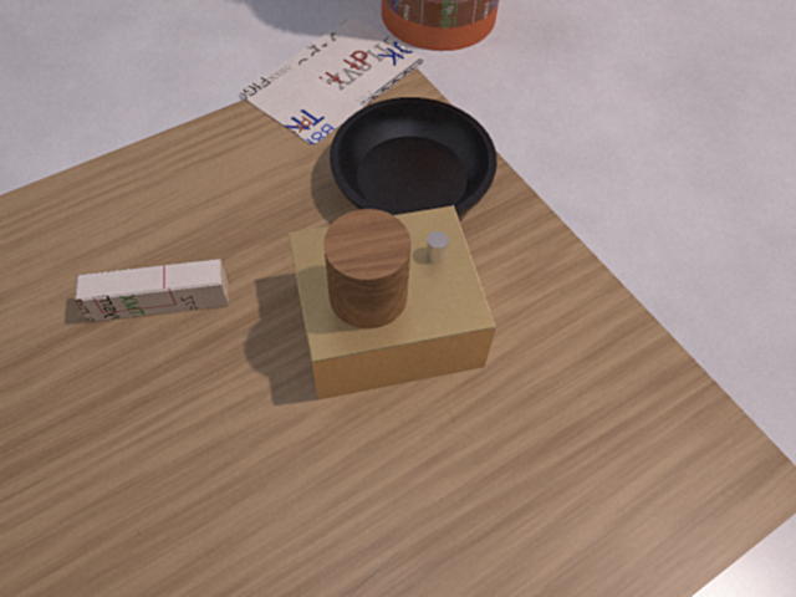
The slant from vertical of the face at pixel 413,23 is 1°.
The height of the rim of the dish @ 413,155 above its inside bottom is 1.4 cm.
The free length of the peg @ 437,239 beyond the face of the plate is 1.0 cm.
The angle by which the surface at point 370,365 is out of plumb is 0°.
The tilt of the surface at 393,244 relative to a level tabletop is 0°.
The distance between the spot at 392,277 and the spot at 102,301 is 12.4 cm.
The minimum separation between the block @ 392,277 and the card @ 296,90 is 7.6 cm.
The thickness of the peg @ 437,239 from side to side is 0.8 cm.
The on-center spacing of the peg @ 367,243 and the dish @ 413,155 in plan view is 8.6 cm.
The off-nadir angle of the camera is 32°.
